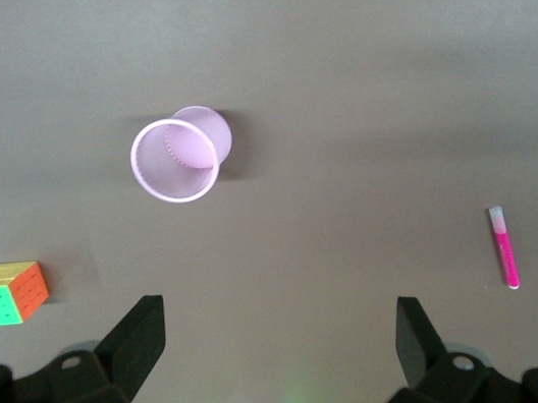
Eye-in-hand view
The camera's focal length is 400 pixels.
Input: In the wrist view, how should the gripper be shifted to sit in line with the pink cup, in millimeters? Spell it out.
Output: Left: one hundred fifty-one millimetres; up: forty-nine millimetres
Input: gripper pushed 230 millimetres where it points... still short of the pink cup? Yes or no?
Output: Yes
